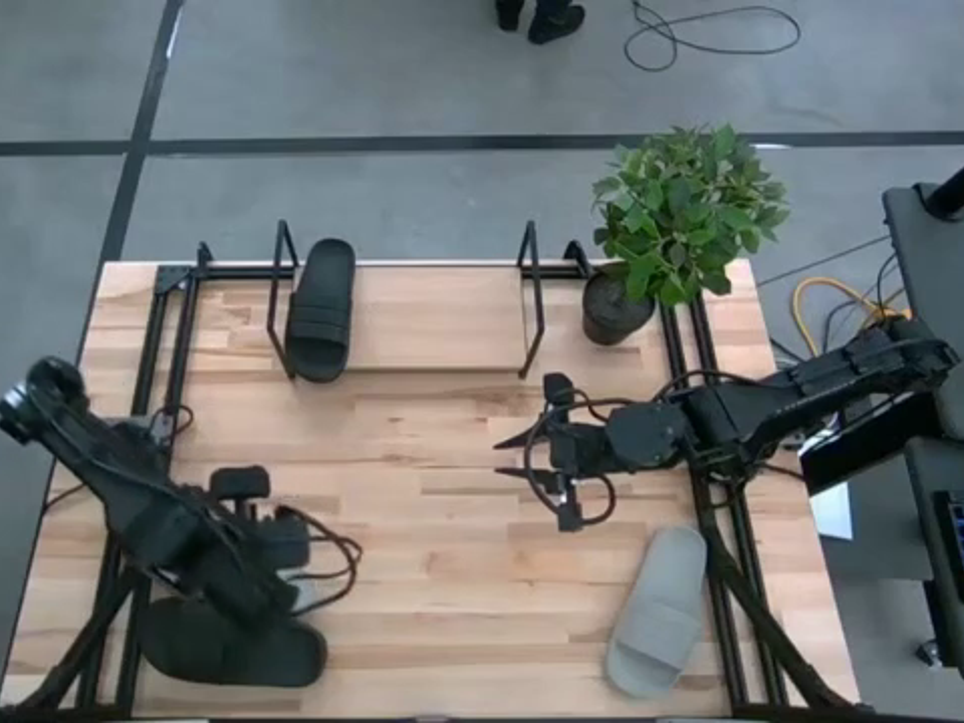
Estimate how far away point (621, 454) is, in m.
0.709
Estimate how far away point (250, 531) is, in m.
0.652
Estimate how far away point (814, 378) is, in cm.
67.5
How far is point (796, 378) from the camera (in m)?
0.680
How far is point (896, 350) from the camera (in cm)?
66.4
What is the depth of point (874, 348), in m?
0.667
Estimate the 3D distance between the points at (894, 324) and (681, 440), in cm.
29.3
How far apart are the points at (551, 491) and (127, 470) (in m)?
0.453
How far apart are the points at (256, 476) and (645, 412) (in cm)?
42.1
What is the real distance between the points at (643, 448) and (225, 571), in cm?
40.8
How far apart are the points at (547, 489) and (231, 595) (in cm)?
36.5
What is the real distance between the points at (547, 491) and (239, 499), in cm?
34.5
